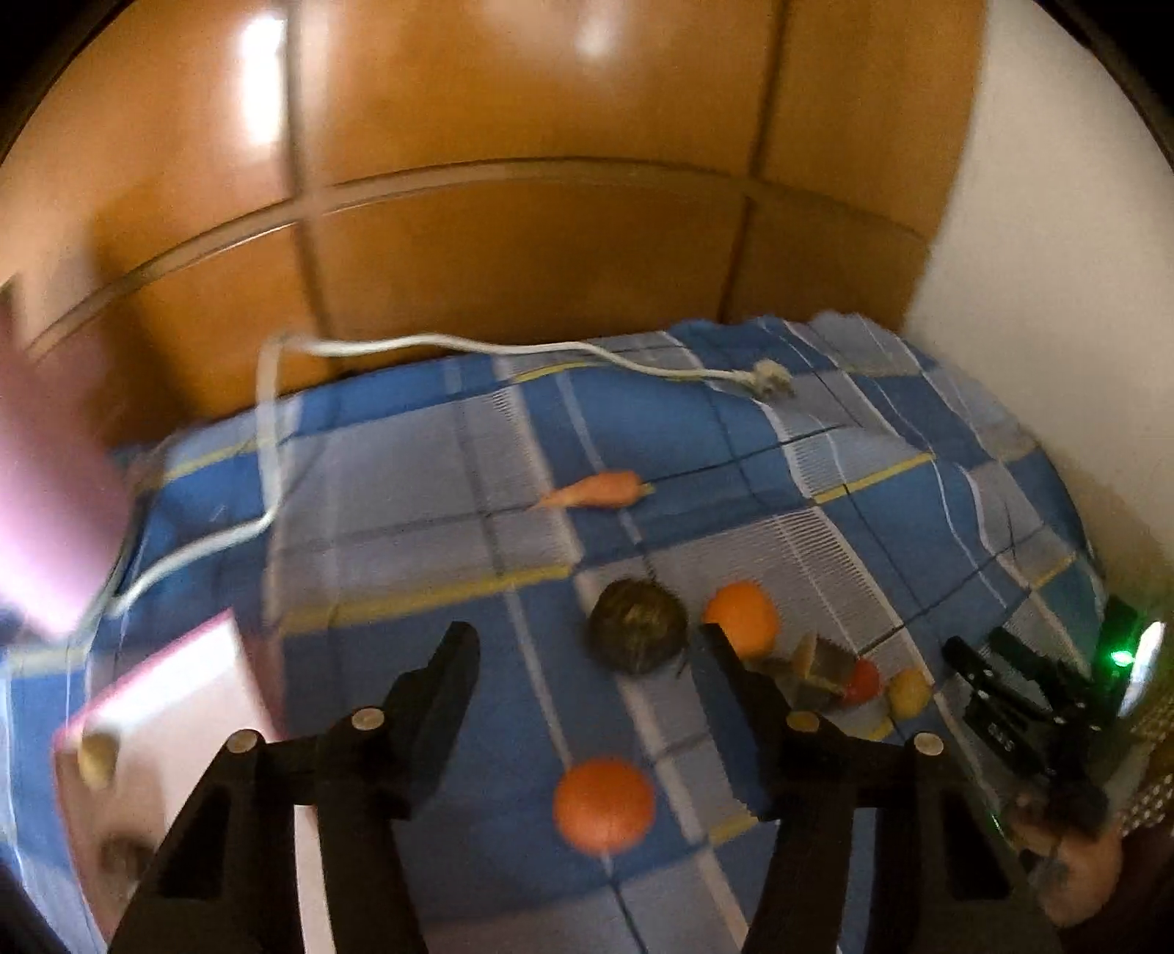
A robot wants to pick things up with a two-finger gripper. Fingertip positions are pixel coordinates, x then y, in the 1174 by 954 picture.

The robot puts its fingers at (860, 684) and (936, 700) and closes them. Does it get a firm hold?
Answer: No

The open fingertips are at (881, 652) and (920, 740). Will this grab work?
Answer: Yes

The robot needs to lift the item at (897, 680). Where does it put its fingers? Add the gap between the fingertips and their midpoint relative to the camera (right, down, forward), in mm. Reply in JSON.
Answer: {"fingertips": [[885, 661], [912, 735]], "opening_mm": 48, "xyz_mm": [177, 105, 191]}

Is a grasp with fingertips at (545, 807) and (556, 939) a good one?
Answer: No

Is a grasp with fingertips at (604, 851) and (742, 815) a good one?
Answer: No

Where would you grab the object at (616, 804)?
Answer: [[590, 738], [608, 873]]

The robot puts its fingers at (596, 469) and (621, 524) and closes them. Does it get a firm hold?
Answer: Yes

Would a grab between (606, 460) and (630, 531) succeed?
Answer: Yes

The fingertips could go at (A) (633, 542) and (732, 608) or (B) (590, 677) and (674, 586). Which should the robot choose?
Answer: B

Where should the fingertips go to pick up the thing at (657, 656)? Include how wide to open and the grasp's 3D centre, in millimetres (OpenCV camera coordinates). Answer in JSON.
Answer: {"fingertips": [[574, 601], [700, 658]], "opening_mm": 68, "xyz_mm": [26, 58, 211]}

